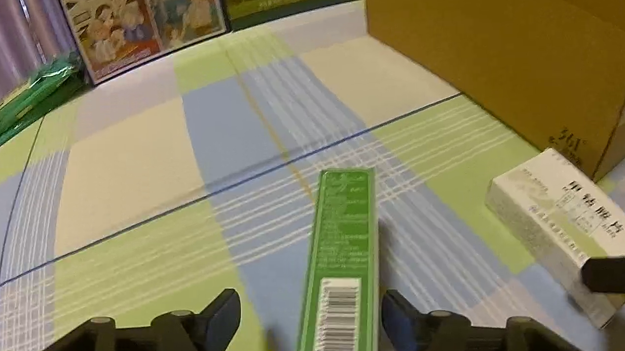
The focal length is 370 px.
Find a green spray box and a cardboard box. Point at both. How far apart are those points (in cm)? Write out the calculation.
Green spray box: pixel (338, 331), depth: about 12.9 cm
Cardboard box: pixel (574, 62), depth: about 19.5 cm
Gap across the image: about 22.7 cm
Depth gap = 19.5 - 12.9 = 6.6 cm
Straight-line distance = sqrt(gap across the image^2 + depth gap^2) = sqrt(22.7^2 + 6.6^2) = 23.6 cm
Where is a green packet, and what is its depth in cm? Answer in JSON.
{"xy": [56, 82], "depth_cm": 40.4}
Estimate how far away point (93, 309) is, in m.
0.21
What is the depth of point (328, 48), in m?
0.42
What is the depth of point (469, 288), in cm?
19.9
